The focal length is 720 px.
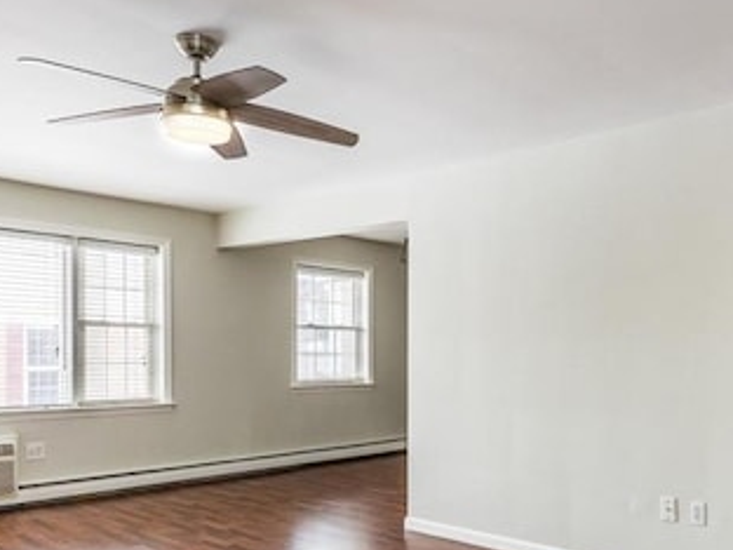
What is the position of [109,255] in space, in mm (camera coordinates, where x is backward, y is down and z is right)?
(-6914, -124, -2169)

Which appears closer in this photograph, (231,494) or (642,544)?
(642,544)

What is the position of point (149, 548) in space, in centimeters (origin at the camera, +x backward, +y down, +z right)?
(-476, 177, -136)

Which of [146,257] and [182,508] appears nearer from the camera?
[182,508]

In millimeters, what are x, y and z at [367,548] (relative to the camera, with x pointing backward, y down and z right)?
(-4488, 1753, 11)

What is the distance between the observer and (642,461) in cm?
360

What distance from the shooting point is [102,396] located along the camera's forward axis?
6730 mm

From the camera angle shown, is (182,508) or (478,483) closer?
(478,483)

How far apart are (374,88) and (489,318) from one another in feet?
5.37

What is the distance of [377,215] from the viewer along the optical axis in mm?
5478

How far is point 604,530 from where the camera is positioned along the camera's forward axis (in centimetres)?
372

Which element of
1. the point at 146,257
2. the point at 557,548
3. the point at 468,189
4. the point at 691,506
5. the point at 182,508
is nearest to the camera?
the point at 691,506

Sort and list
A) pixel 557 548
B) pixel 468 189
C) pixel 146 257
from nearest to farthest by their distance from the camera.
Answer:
1. pixel 557 548
2. pixel 468 189
3. pixel 146 257

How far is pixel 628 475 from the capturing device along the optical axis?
12.0ft

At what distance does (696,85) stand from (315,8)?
5.76 feet

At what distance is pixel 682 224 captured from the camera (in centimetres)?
355

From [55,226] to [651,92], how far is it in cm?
497

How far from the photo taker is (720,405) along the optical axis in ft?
10.8

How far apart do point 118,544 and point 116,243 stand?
114 inches

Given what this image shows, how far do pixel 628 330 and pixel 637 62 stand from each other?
1.41 m

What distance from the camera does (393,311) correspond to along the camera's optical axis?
899 centimetres

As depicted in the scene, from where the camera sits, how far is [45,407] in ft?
20.9

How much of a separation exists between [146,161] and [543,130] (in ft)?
9.21
